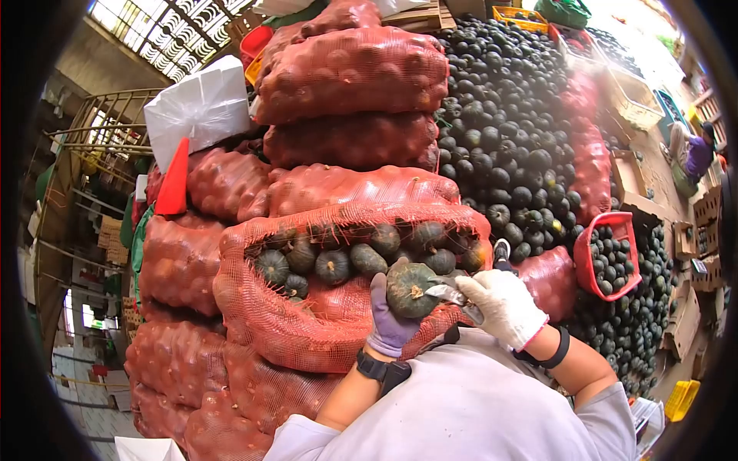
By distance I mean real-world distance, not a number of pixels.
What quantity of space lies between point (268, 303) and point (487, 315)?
0.470m

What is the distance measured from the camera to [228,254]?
0.513m

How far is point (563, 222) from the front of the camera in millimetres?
1006

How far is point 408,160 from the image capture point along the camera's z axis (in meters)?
0.939

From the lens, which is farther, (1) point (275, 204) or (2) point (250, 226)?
(1) point (275, 204)

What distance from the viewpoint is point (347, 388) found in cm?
33.0

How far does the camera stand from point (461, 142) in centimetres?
116.6

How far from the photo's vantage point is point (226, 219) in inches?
37.37

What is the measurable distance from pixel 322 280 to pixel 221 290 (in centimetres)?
28.5

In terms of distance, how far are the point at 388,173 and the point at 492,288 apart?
0.566 metres

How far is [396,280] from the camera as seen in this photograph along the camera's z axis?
0.364m

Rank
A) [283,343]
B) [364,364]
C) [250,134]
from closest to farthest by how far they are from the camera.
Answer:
1. [364,364]
2. [283,343]
3. [250,134]

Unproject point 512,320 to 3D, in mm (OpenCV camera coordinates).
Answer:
(198, 137, 285)

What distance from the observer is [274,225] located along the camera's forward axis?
1.853 feet

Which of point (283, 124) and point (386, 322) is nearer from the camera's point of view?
point (386, 322)

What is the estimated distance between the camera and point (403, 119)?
2.637ft

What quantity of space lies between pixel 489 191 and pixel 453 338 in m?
0.914

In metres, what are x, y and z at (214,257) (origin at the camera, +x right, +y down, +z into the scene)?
(-0.593, 0.114, 0.712)

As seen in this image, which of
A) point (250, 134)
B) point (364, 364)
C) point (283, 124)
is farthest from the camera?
point (250, 134)

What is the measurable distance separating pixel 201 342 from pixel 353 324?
62.7 centimetres

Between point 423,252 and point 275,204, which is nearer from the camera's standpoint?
point 423,252

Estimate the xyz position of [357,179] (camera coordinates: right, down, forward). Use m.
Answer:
(-0.065, -0.157, 0.775)

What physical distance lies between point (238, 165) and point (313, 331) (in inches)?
33.65
